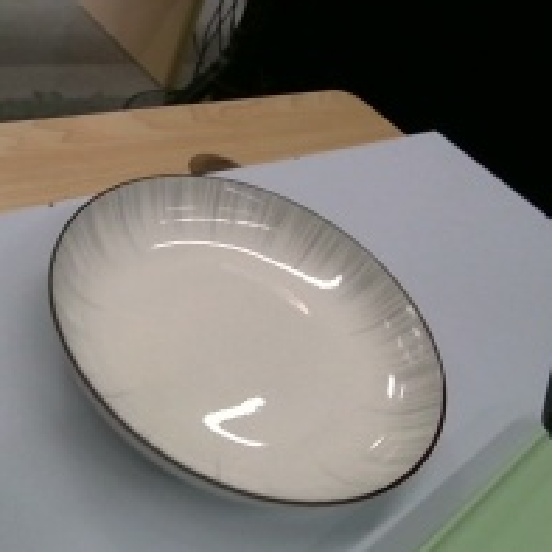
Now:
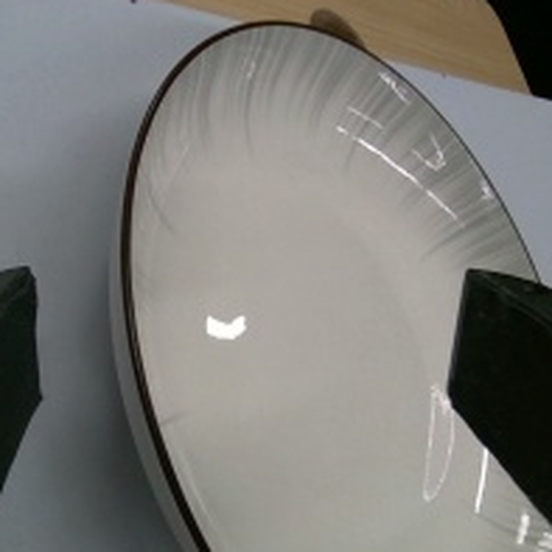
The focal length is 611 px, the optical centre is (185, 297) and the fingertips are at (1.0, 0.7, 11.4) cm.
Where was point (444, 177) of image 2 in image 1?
[281, 220]
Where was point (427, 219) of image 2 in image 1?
[286, 247]
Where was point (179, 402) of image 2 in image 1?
[122, 386]
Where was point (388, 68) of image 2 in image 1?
[207, 177]
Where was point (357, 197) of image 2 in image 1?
[232, 253]
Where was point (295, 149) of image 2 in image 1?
[171, 241]
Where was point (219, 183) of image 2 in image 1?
[127, 275]
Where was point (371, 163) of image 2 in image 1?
[229, 231]
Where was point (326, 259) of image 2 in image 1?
[221, 293]
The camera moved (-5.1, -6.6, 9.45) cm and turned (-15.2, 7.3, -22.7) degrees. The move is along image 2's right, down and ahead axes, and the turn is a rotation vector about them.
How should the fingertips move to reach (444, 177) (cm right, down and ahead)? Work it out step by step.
In image 1: (281, 220)
Lens distortion: small
Without the rotation = (281, 220) rotated by (15.2, -7.3, 22.7) degrees = (264, 83)
Parallax in x = 264 - 444 = -180 px
Pixels from centre = 264 - 185 = 79 px
Depth = (focal length · move right - pixels from centre · move ahead) / parallax = (611 · (-5.1) - 79 · 9.45) / (-180) = (-3116.1 - 746.55) / (-180) = -3862.65 / (-180) = 21.5 cm
Right of the camera = (x - centre x) · depth / focal length = (444 - 185) · 21.5 / 611 = 9.1 cm
Down from the camera = (y - centre y) · depth / focal length = (177 - 297) · 21.5 / 611 = -4.2 cm
From the fingertips = (right, down, depth) - fingertips = (9.1, -4.2, 21.5) - (1.0, 0.7, 11.4) = (8.1, -4.9, 10.1) cm
Between the fingers? no
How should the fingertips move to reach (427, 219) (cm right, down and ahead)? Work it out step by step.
In image 1: (286, 247)
Lens distortion: small
Without the rotation = (286, 247) rotated by (15.2, -7.3, 22.7) degrees = (256, 113)
Parallax in x = 256 - 427 = -171 px
Pixels from centre = 256 - 185 = 71 px
Depth = (focal length · move right - pixels from centre · move ahead) / parallax = (611 · (-5.1) - 71 · 9.45) / (-171) = (-3116.1 - 670.95) / (-171) = -3787.05 / (-171) = 22.1 cm
Right of the camera = (x - centre x) · depth / focal length = (427 - 185) · 22.1 / 611 = 8.8 cm
Down from the camera = (y - centre y) · depth / focal length = (219 - 297) · 22.1 / 611 = -2.8 cm
From the fingertips = (right, down, depth) - fingertips = (8.8, -2.8, 22.1) - (1.0, 0.7, 11.4) = (7.8, -3.5, 10.7) cm
Between the fingers? no
